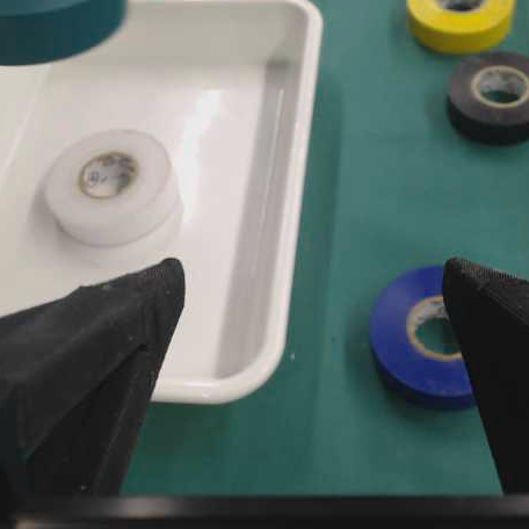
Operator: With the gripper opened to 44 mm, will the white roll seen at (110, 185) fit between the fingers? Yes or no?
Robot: No.
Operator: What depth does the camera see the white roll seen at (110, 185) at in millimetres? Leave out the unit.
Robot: 450
